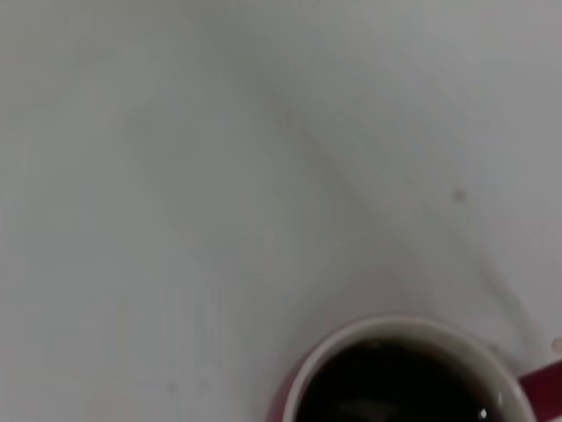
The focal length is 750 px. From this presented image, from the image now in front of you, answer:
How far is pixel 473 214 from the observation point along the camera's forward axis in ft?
1.143

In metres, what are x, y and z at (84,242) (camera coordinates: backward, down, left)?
(-0.339, 0.014, 0.089)

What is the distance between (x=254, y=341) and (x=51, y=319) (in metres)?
0.089

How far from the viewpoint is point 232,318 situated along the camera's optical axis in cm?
32.8

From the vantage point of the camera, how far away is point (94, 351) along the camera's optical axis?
32.1 cm

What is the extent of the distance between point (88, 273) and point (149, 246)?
29mm

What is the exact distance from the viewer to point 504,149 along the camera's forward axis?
0.361 meters

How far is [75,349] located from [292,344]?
9.3cm

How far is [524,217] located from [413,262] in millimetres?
56

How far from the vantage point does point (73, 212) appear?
345 mm

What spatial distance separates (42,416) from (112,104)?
14.9cm

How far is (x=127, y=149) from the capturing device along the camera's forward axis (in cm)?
35.7

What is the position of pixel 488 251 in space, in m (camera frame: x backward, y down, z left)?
(-0.342, 0.018, -0.092)

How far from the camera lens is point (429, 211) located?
34.8 cm

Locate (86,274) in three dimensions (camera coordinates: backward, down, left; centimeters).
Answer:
(-33.4, 2.9, 8.7)

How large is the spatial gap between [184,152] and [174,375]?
0.105m

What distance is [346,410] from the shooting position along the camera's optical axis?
0.295m

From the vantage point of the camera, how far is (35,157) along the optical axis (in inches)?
13.97
